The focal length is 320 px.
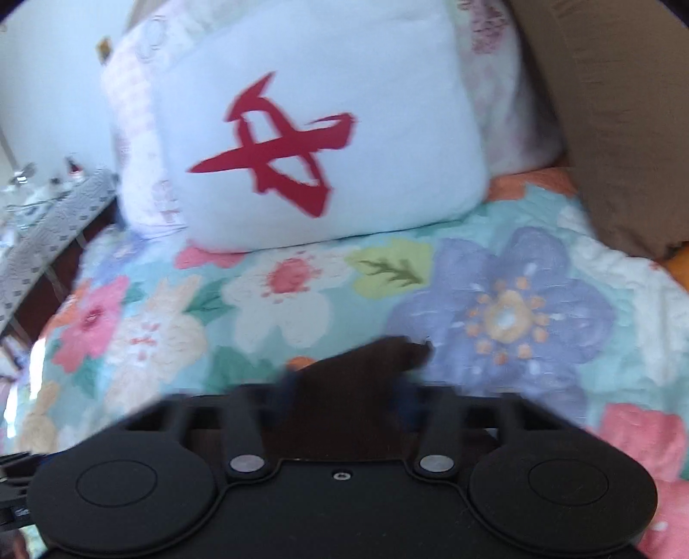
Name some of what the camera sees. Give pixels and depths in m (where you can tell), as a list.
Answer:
- quilt [507, 309]: 0.173 m
- brown cushion [616, 112]
- brown garment [366, 378]

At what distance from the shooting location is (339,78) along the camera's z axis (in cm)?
18.7

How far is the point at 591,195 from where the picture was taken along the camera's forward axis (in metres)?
0.18

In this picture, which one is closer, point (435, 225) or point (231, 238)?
point (435, 225)

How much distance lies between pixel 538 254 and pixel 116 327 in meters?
0.43

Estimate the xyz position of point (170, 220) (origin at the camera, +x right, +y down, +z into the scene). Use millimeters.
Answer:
(-255, -115, 418)

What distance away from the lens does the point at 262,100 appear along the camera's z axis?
0.21 meters

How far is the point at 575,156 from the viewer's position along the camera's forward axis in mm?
185

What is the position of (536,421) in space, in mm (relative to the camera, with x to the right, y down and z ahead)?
(53, 33, 70)

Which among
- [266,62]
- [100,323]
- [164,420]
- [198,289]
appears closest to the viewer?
[164,420]

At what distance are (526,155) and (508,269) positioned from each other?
152mm

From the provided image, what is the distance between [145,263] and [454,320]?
1.337ft

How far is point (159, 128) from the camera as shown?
29.0 centimetres

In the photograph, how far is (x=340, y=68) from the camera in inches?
7.18

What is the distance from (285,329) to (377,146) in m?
0.15

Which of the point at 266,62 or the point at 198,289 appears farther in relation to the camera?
the point at 198,289

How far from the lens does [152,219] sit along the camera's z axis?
1.397 ft

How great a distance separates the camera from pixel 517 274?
0.18 m
